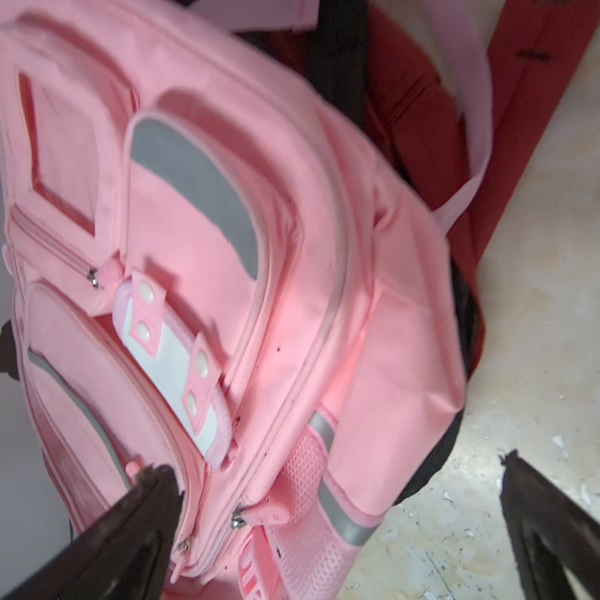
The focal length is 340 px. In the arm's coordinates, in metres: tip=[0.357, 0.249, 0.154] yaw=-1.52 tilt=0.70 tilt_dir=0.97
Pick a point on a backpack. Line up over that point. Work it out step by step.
Backpack: pixel (228, 257)
Where the gripper would land: (417, 425)
Gap right in the picture ≈ -0.080 m
Gap up in the picture ≈ 0.061 m
Picture right, in the arm's axes = (cos(yaw), sin(yaw)) = (cos(-1.52), sin(-1.52)) = (0.051, -0.999)
Picture up, in the arm's axes = (-sin(yaw), cos(yaw)) = (0.999, 0.051)
Move = gap right × picture right + gap up × picture up = -0.080 × (0.051, -0.999) + 0.061 × (0.999, 0.051) = (0.057, 0.083) m
Goal = tip + move = (0.357, 0.249) + (0.057, 0.083) = (0.414, 0.332) m
Length of the move = √(0.057² + 0.083²) = 0.101 m
Lined up before moving (within 0.02 m)? 0.101 ≥ 0.02, so no
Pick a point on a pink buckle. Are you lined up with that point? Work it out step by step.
Pink buckle: pixel (148, 292)
Where the gripper would land: (417, 425)
Gap right in the picture ≈ -0.153 m
Gap up in the picture ≈ 0.043 m
Picture right, in the arm's axes = (cos(yaw), sin(yaw)) = (cos(-1.52), sin(-1.52)) = (0.051, -0.999)
Picture up, in the arm's axes = (-sin(yaw), cos(yaw)) = (0.999, 0.051)
Move = gap right × picture right + gap up × picture up = -0.153 × (0.051, -0.999) + 0.043 × (0.999, 0.051) = (0.035, 0.155) m
Goal = tip + move = (0.357, 0.249) + (0.035, 0.155) = (0.392, 0.404) m
Length of the move = √(0.035² + 0.155²) = 0.159 m
Lined up (within 0.02 m)? 0.159 ≥ 0.02, so no
